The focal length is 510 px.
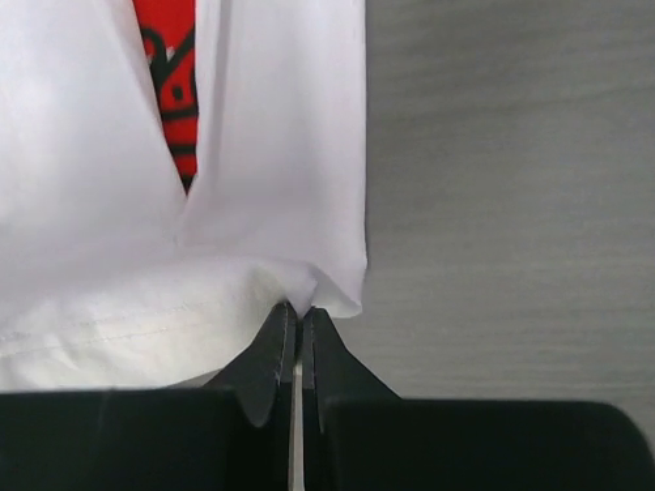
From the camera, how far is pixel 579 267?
0.262 m

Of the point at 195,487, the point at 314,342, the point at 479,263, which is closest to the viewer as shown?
the point at 195,487

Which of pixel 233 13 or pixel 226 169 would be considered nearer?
pixel 233 13

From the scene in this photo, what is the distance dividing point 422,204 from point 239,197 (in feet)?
0.326

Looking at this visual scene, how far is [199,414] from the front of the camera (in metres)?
0.034

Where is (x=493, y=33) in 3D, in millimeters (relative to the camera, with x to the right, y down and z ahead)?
(77, -99, 242)

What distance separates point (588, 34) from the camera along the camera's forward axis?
0.235 m

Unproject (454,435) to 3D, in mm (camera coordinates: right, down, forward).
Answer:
(8, 12, 33)

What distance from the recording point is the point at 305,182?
27.5cm

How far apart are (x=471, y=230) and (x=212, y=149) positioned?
14.5 centimetres

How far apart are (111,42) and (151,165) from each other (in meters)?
0.068

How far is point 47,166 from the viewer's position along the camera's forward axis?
30.1 centimetres

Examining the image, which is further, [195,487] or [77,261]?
[77,261]

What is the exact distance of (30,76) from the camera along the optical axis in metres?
0.288

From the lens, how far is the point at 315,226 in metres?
0.279

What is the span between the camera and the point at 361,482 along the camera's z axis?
3.2cm

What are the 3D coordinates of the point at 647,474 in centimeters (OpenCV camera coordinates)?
(2.0, 1.4, 3.2)

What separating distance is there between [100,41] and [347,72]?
137mm

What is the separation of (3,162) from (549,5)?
0.313 metres

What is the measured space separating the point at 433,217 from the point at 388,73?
2.98 inches

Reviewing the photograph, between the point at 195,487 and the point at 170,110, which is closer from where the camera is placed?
the point at 195,487

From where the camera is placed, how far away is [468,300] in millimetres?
277

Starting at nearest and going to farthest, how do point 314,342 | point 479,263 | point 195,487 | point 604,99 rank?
point 195,487 < point 314,342 < point 604,99 < point 479,263
